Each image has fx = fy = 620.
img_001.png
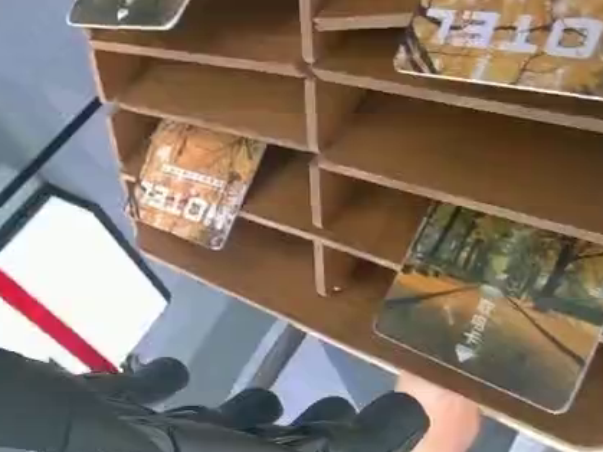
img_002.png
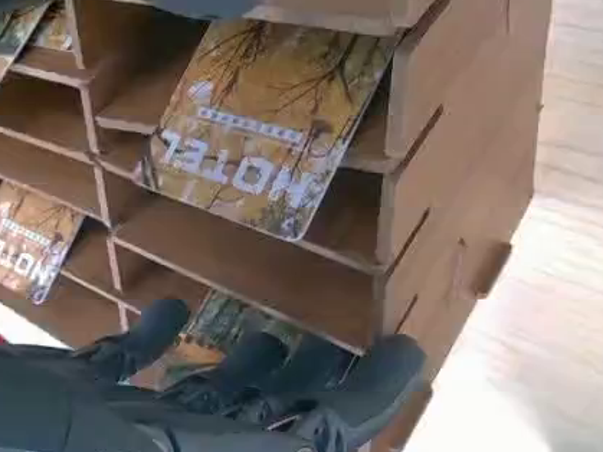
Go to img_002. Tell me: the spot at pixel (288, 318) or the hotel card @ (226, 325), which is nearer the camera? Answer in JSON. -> {"value": "spot at pixel (288, 318)"}
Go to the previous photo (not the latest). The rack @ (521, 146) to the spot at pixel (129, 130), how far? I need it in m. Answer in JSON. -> {"value_m": 0.142}
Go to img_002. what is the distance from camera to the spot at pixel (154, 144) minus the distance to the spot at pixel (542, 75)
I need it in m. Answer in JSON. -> {"value_m": -0.035}
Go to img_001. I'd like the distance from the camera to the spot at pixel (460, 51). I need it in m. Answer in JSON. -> {"value_m": 0.127}
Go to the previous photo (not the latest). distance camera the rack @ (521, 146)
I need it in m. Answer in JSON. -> {"value_m": 0.160}
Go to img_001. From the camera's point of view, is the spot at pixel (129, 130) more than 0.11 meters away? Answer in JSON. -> {"value": true}
